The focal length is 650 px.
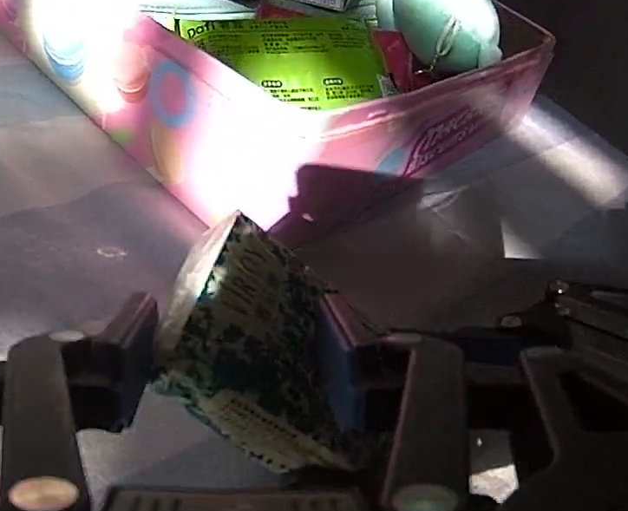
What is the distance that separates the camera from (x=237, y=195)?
0.851 feet

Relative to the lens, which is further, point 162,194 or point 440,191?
point 440,191

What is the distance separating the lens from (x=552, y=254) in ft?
1.135

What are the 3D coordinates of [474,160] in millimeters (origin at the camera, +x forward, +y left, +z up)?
(396, -102, 57)

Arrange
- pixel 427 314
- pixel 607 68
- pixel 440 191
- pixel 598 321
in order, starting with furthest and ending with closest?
pixel 607 68 → pixel 440 191 → pixel 427 314 → pixel 598 321

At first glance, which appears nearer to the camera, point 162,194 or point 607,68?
point 162,194

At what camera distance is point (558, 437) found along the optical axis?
78mm

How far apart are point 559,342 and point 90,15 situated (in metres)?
0.247

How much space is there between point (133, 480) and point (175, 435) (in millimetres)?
22

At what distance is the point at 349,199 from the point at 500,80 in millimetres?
132

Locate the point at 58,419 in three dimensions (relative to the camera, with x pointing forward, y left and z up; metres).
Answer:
(0.078, 0.032, -0.022)

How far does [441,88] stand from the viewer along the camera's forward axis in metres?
0.292

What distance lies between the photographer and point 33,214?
24.7cm

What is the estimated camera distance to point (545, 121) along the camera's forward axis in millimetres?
479

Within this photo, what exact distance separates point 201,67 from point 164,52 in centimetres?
2.2

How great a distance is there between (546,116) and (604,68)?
0.605 ft

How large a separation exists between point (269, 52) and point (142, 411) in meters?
0.185

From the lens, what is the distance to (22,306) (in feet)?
0.702

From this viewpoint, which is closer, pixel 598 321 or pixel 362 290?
pixel 598 321

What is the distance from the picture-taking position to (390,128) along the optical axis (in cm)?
27.4

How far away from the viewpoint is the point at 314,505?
0.067 m

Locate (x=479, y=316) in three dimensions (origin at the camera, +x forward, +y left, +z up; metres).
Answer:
(0.287, -0.075, -0.029)

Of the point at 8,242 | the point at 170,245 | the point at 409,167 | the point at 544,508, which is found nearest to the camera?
the point at 544,508
